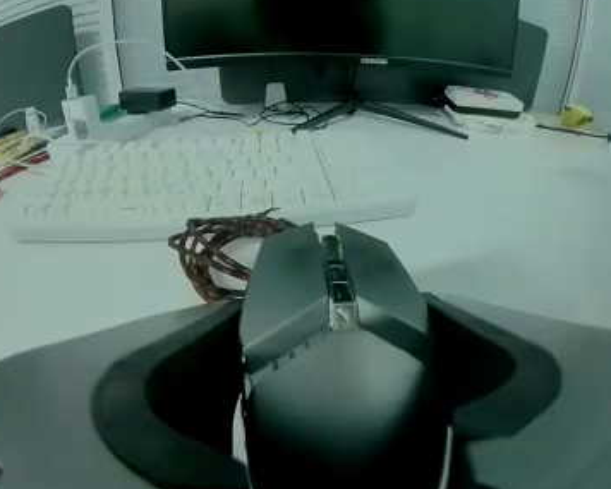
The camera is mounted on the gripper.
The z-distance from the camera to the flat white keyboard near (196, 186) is 19.7 centimeters.
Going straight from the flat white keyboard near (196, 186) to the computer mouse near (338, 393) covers 17.4 centimeters.
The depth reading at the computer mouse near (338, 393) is 9.0 centimeters.
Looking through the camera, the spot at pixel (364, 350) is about 9.4 centimeters away.
